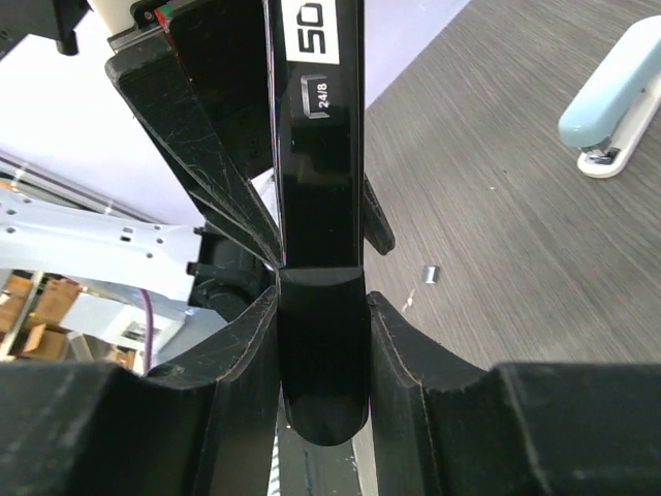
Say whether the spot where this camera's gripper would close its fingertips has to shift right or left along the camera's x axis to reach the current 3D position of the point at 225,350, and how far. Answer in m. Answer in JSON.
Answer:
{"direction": "left", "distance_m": 0.020}

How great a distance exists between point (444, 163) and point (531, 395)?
403 millimetres

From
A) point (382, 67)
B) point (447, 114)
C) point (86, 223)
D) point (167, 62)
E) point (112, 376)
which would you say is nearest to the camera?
point (112, 376)

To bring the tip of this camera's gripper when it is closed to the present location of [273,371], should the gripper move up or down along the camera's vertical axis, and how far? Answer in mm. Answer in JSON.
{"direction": "down", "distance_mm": 18}

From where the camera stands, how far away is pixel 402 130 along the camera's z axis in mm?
491

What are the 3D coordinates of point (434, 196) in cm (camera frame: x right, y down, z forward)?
(10.2, -5.1, 40.5)

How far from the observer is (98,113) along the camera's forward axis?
0.574 m

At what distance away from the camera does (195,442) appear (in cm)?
5.7

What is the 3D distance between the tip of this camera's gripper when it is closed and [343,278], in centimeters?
3.5

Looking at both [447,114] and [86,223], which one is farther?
[447,114]

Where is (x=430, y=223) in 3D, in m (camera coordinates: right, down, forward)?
(0.096, -0.023, 0.395)

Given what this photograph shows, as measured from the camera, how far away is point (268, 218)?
0.180 metres

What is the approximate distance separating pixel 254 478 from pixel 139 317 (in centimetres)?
68.7

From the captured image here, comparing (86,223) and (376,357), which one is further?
(86,223)

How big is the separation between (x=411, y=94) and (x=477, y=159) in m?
0.170

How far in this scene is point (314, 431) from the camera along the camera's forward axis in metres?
0.124

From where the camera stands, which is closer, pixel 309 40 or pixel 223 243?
pixel 309 40

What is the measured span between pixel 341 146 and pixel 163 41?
7.8cm

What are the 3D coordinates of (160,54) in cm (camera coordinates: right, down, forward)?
(-5.8, -6.5, 13.5)

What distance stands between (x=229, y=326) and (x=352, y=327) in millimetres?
35

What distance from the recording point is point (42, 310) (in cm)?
298.0

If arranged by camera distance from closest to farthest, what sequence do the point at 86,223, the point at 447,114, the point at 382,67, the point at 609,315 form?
the point at 609,315 → the point at 86,223 → the point at 447,114 → the point at 382,67

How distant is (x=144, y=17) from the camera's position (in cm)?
14.1

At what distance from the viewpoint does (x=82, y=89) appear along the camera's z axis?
545mm

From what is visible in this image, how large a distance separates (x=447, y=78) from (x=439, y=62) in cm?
3.8

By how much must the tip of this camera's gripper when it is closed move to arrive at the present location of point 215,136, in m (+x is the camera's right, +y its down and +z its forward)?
(-0.043, -0.061, 0.008)

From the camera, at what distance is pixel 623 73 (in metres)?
0.255
